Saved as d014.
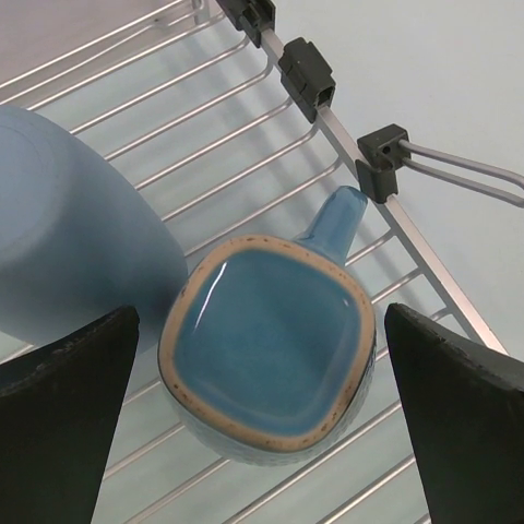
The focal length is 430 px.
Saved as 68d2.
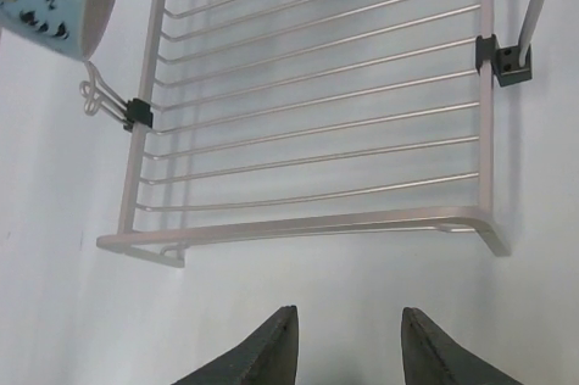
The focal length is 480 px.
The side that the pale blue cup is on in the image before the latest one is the left.
